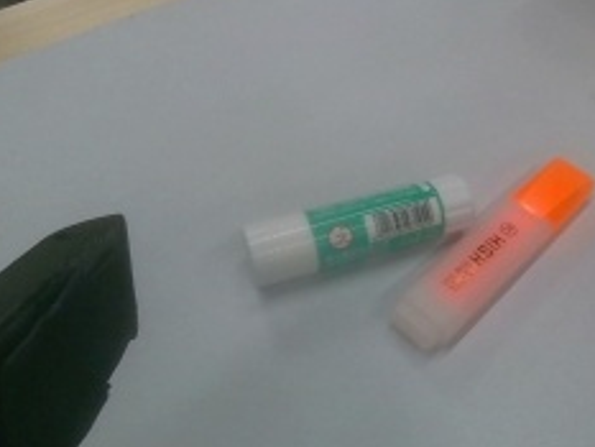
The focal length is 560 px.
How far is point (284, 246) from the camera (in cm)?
21.7
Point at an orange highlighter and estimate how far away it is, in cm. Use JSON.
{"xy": [491, 249], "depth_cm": 22.8}
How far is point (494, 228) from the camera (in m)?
0.23
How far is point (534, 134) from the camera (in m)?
0.29
